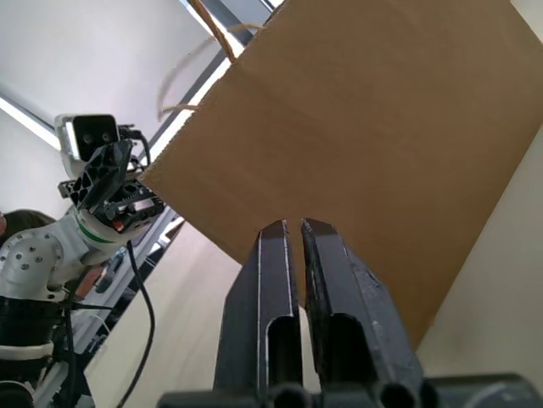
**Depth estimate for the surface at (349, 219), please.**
It's about 5.7 in away.

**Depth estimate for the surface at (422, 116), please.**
It's about 6.3 in away.

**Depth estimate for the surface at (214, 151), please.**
It's about 5.3 in away.

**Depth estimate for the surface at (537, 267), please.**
It's about 5.9 in away.

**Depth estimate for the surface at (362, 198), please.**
It's about 5.8 in away.

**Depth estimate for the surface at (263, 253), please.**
It's about 3.0 in away.

